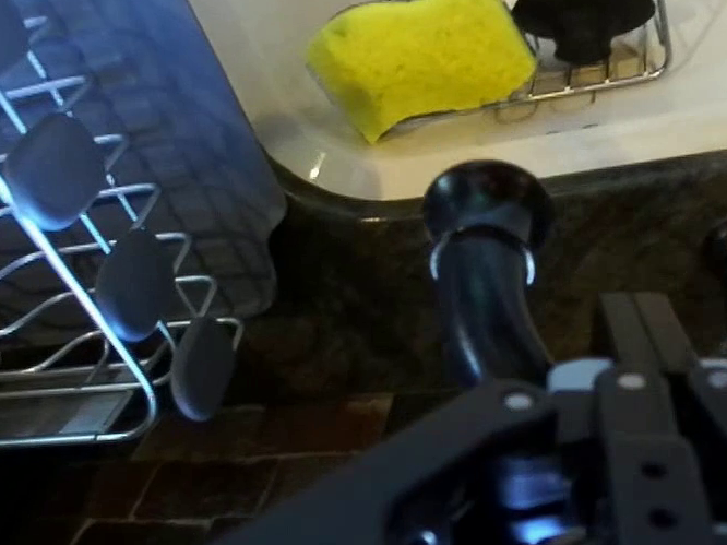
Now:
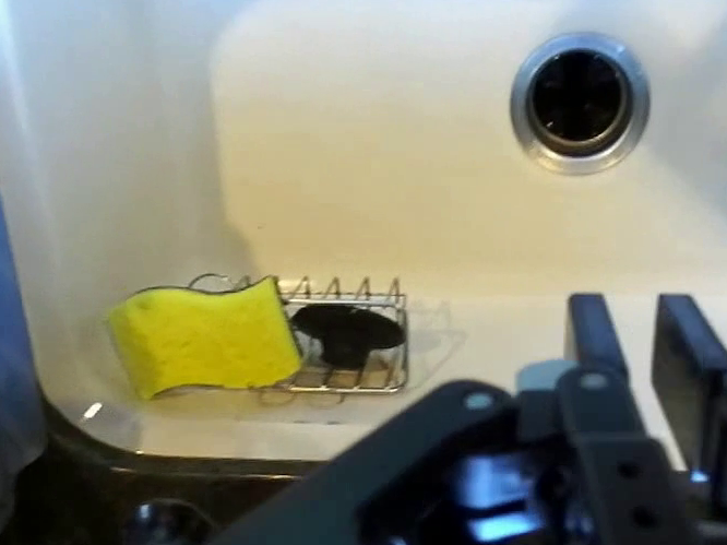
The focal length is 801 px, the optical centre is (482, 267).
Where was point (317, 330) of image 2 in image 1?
[543, 25]
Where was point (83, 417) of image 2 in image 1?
[313, 172]
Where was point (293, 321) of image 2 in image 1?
[515, 14]
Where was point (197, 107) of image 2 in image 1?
out of view
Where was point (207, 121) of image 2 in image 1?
out of view
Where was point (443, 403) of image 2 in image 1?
on the gripper
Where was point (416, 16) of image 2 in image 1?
out of view
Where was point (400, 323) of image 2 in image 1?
out of view
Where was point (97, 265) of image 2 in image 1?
out of view
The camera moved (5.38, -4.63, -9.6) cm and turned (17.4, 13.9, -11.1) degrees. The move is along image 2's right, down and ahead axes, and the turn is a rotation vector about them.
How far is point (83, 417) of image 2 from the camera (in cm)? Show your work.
Match in image 1: (313, 172)
Lens distortion: small
With the camera's turn undone = (313, 172) rotated by (-17.4, -13.9, 11.1) degrees = (93, 365)
Parallax in y = 365 - 417 = -52 px
Pixels from centre = 365 - 267 = 98 px
Depth = (focal length * move down - pixels from centre * move ahead) / parallax = (801 * (-4.63) - 98 * (-9.6)) / (-52) = (-3708.63 - (-940.8)) / (-52) = -2767.83 / (-52) = 53.2 cm
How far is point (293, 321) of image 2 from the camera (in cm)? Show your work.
Match in image 1: (515, 14)
Lens distortion: small
With the camera's turn undone = (515, 14) rotated by (-17.4, -13.9, 11.1) degrees = (345, 255)
Parallax in y = 255 - 321 = -66 px
Pixels from centre = 255 - 267 = -12 px
Depth = (focal length * move down - pixels from centre * move ahead) / parallax = (801 * (-4.63) - (-12) * (-9.6)) / (-66) = (-3708.63 - 115.2) / (-66) = -3823.83 / (-66) = 57.9 cm
